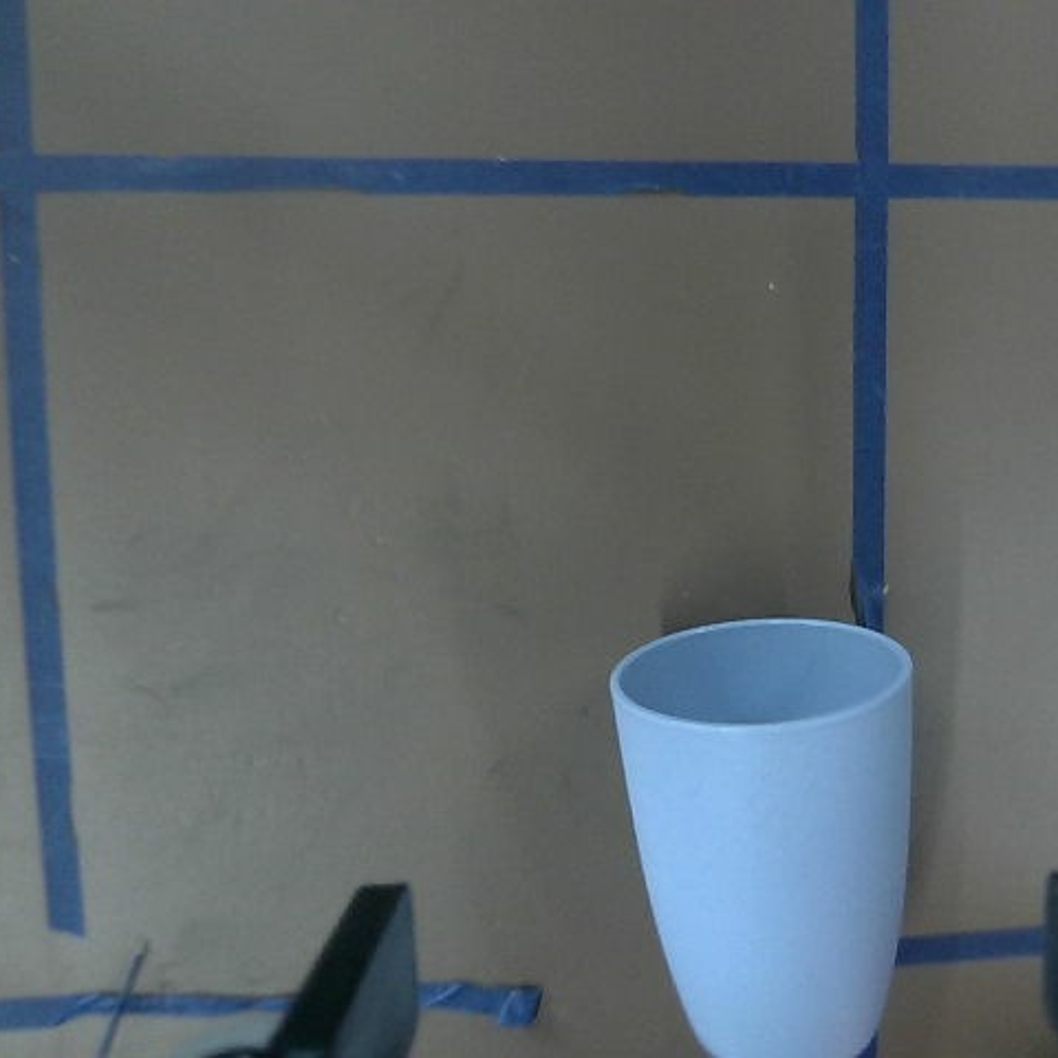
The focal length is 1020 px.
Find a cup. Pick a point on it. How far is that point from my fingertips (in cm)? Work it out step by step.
Where the fingertips would meet: at (722, 900), depth ≈ 16.0 cm
Cup: at (825, 754), depth ≈ 23.8 cm
Ahead = object depth - fingertip depth = 23.8 - 16.0 = 7.8 cm
Right of the fingertips ≈ 3.0 cm
Down from the fingertips ≈ -0.6 cm
Total distance = √(ahead² + right² + down²) = √(7.8² + 3.0² + (-0.6)²) = 8.4 cm
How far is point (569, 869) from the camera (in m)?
0.31
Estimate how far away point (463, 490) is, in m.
0.29
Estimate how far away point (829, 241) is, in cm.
29.6
